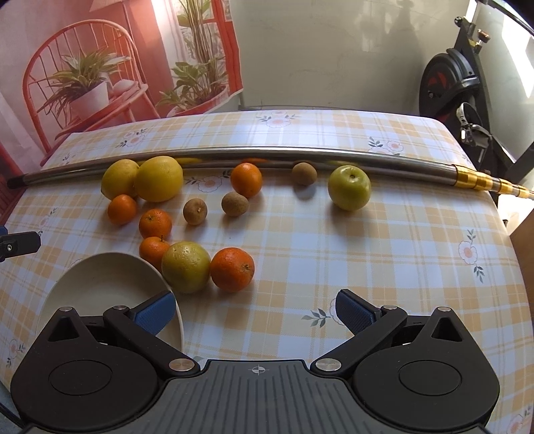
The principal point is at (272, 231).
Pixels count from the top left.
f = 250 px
Question: Estimate the camera-relative 3D coordinates of the green apple. Units: cm. Axes: x right, y down, z forward.
Answer: (9.3, -4.6, 23.3)

Question: Tell me the x, y and z of the steel tube as seen from the camera, in cm, with x right, y down, z forward.
Answer: (5.3, -9.3, 28.5)

Question: What is the camera-relative position of the orange mandarin, in cm, with the axes x right, y down, z forward?
Answer: (-2.0, 3.0, 20.5)

Question: camera frame is x right, y down, z forward. where is the yellow-green citrus, in cm?
Answer: (-5.9, 2.9, 20.5)

